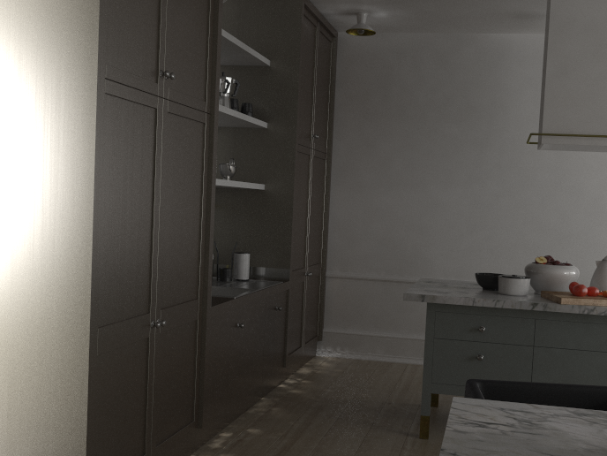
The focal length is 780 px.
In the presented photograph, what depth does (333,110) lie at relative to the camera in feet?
18.7

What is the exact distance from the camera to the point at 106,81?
253cm

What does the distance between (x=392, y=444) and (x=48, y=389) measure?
1.79 meters

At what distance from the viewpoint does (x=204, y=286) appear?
11.3 ft

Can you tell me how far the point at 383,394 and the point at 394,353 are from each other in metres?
1.02

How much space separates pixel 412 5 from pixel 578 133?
1524 mm

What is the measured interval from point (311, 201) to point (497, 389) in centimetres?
304

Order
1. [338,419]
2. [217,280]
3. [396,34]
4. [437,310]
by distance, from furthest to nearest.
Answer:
[396,34], [217,280], [338,419], [437,310]

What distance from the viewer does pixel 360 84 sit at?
570 cm

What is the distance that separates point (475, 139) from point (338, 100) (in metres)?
1.04

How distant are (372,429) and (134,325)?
1.61m

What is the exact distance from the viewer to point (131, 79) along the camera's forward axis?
269 centimetres

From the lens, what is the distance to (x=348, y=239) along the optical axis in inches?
226

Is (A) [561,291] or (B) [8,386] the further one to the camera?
(A) [561,291]

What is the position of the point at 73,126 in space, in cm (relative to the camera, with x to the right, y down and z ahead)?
(-70, -31, 245)

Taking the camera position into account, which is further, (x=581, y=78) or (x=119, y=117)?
(x=581, y=78)

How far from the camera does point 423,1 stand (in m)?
4.74

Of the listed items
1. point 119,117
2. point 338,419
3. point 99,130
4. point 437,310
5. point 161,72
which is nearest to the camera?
point 99,130

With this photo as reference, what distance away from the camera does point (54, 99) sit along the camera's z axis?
2.47 meters

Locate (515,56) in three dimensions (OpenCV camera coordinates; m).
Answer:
(1.48, -1.20, 5.43)

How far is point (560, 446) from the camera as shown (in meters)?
1.82

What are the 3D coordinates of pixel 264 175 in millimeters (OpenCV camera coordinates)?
(-237, -319, 4800)
